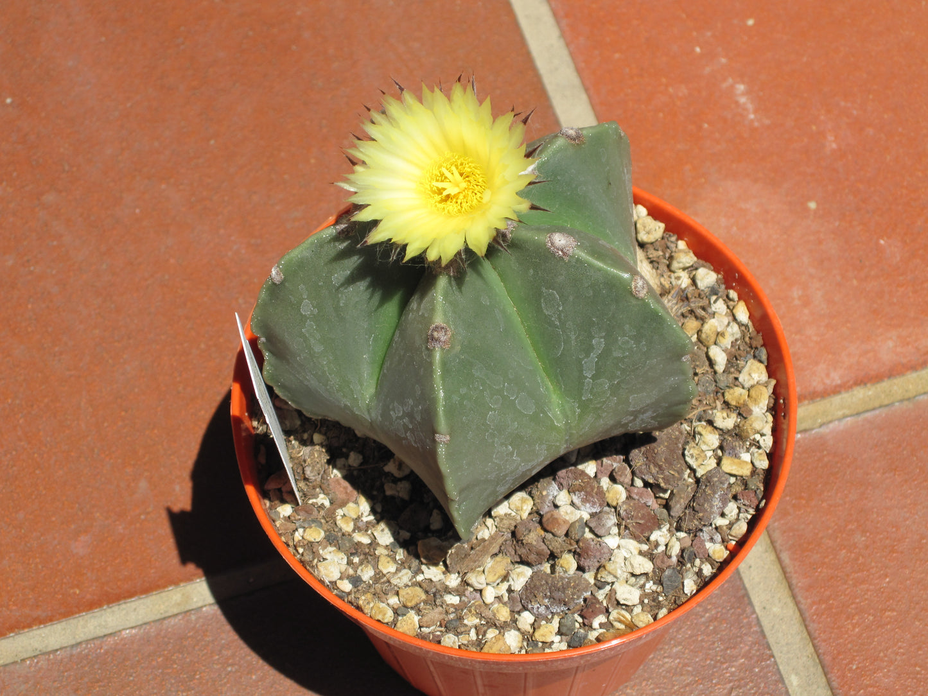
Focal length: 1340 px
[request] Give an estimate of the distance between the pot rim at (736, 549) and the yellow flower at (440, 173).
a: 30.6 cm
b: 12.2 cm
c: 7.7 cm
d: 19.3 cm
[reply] b
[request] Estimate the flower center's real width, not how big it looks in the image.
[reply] 1.4 cm
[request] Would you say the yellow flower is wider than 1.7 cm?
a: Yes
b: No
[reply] a
